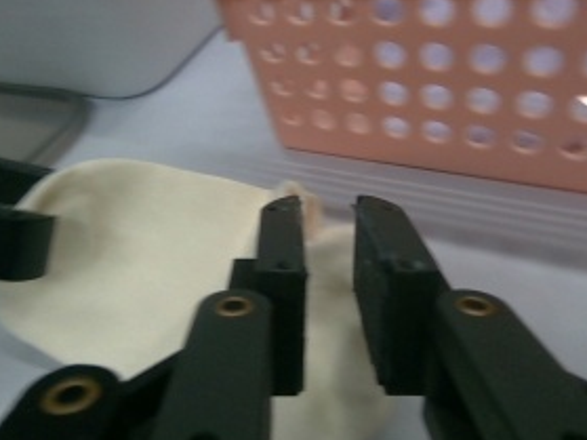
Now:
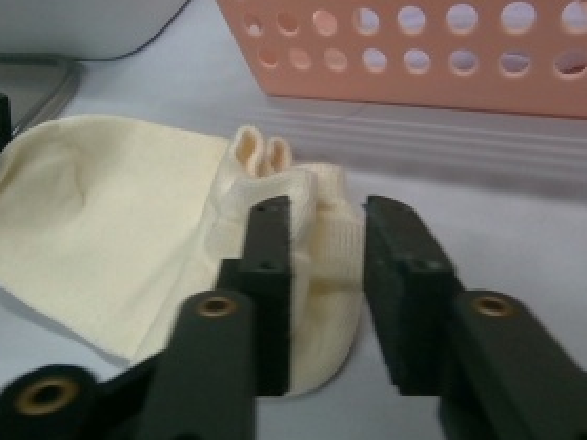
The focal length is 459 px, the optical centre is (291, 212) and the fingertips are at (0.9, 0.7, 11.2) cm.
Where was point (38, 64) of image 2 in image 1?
[46, 98]
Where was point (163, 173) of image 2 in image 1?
[185, 220]
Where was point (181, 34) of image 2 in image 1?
[195, 80]
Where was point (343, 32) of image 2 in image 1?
[368, 100]
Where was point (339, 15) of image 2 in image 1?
[366, 85]
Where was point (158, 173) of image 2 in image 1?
[181, 220]
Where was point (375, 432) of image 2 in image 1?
out of view
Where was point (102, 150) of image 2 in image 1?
[119, 194]
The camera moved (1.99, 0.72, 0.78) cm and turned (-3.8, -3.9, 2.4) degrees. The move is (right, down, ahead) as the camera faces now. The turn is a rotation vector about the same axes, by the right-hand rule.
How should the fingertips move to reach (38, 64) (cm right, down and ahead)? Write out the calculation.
Same point in image 1: (46, 98)
Lens distortion: small
With the camera's turn undone = (46, 98) rotated by (3.8, 3.9, -2.4) degrees = (76, 79)
Disparity in x = 76 - 38 = 38 px
Pixels from centre = 76 - 291 = -215 px
Depth = (focal length × move right - pixels from centre × move ahead) / disparity = (459 × 1.99 - (-215) × 0.78) / 38 = (913.41 - (-167.7)) / 38 = 1081.11 / 38 = 28.5 cm
Right of the camera ≈ -15.9 cm
Down from the camera ≈ -9.2 cm
From the fingertips = (right, down, depth) - fingertips = (-15.9, -9.2, 28.5) - (0.9, 0.7, 11.2) = (-16.8, -9.9, 17.3) cm
Between the fingers? no
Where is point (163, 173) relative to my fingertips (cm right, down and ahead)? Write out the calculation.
Same point in image 1: (185, 220)
Lens distortion: small
With the camera's turn undone = (185, 220) rotated by (3.8, 3.9, -2.4) degrees = (217, 193)
Disparity in x = 217 - 163 = 54 px
Pixels from centre = 217 - 291 = -74 px
Depth = (focal length × move right - pixels from centre × move ahead) / disparity = (459 × 1.99 - (-74) × 0.78) / 54 = (913.41 - (-57.72)) / 54 = 971.13 / 54 = 18.0 cm
Right of the camera = (x - centre x) × depth / focal length = (163 - 291) × 18.0 / 459 = -5.0 cm
Down from the camera = (y - centre y) × depth / focal length = (173 - 212) × 18.0 / 459 = -1.5 cm
From the fingertips = (right, down, depth) - fingertips = (-5.0, -1.5, 18.0) - (0.9, 0.7, 11.2) = (-5.9, -2.2, 6.8) cm
Between the fingers? no
